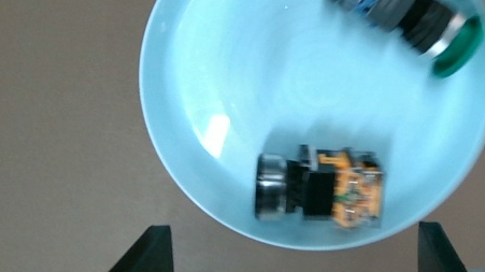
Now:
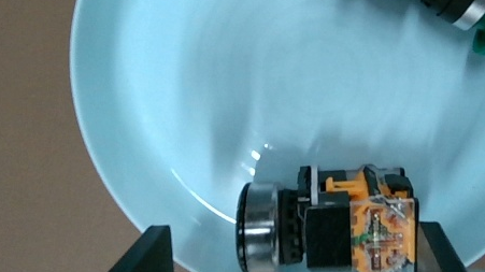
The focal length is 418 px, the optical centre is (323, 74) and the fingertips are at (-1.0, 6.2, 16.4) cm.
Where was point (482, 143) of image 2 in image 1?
[429, 138]
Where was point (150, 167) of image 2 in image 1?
[184, 134]
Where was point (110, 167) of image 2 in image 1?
[157, 132]
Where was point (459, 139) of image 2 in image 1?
[414, 134]
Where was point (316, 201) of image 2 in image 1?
[316, 168]
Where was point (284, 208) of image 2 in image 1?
[289, 172]
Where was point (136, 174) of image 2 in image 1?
[173, 139]
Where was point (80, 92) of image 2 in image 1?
[143, 75]
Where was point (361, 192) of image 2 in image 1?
[344, 165]
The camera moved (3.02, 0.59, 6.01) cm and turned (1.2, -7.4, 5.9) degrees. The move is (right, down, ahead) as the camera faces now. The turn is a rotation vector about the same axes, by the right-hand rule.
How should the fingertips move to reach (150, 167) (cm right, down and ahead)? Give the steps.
Same point in image 1: (184, 134)
Lens distortion: small
Corrected for the turn = (184, 134) rotated by (-1.2, 7.4, -5.9) degrees = (248, 152)
Disparity in x = 248 - 150 = 98 px
Pixels from centre = 248 - 323 = -75 px
Depth = (focal length * move right - pixels from centre * move ahead) / disparity = (418 * 3.02 - (-75) * 6.01) / 98 = (1262.36 - (-450.75)) / 98 = 1713.11 / 98 = 17.5 cm
Right of the camera = (x - centre x) * depth / focal length = (150 - 323) * 17.5 / 418 = -7.2 cm
Down from the camera = (y - centre y) * depth / focal length = (167 - 74) * 17.5 / 418 = 3.9 cm
Offset = (right, down, depth) - fingertips = (-7.2, 3.9, 17.5) - (-1.0, 6.2, 16.4) = (-6.2, -2.3, 1.1) cm
Between the fingers? no
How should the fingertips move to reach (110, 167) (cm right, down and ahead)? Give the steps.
Same point in image 1: (157, 132)
Lens distortion: small
Corrected for the turn = (157, 132) rotated by (-1.2, 7.4, -5.9) degrees = (223, 152)
Disparity in x = 223 - 110 = 113 px
Pixels from centre = 223 - 323 = -100 px
Depth = (focal length * move right - pixels from centre * move ahead) / disparity = (418 * 3.02 - (-100) * 6.01) / 113 = (1262.36 - (-601)) / 113 = 1863.36 / 113 = 16.5 cm
Right of the camera = (x - centre x) * depth / focal length = (110 - 323) * 16.5 / 418 = -8.4 cm
Down from the camera = (y - centre y) * depth / focal length = (167 - 74) * 16.5 / 418 = 3.7 cm
Offset = (right, down, depth) - fingertips = (-8.4, 3.7, 16.5) - (-1.0, 6.2, 16.4) = (-7.4, -2.5, 0.1) cm
Between the fingers? no
